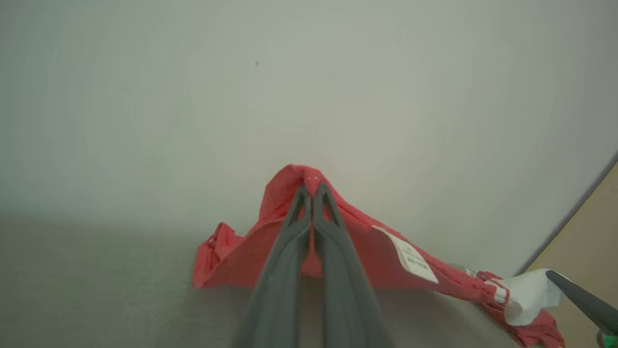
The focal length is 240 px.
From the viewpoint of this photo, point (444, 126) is 0.530 meters away.
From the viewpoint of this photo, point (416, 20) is 0.397 meters away.
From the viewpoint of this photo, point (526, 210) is 0.829 meters away.
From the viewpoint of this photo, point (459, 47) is 0.445 meters away.
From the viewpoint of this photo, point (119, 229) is 0.379 meters away.
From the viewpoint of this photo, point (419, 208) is 0.629 meters away.
